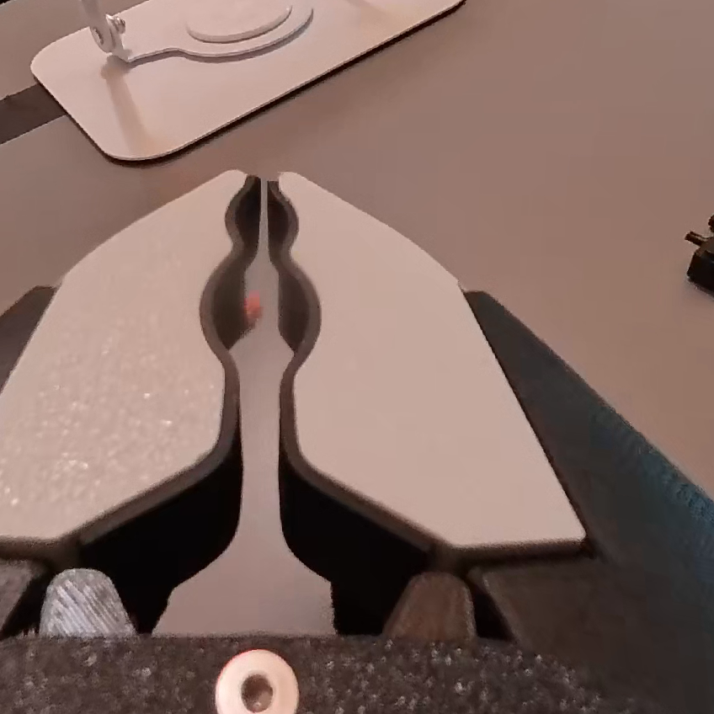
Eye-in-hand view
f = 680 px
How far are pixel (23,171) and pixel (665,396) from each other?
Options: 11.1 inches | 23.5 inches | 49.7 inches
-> 11.1 inches
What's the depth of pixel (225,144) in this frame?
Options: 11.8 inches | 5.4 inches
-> 11.8 inches
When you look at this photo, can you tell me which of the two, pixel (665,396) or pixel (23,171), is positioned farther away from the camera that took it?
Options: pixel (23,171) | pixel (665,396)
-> pixel (23,171)
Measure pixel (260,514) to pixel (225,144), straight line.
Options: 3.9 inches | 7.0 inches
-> 7.0 inches
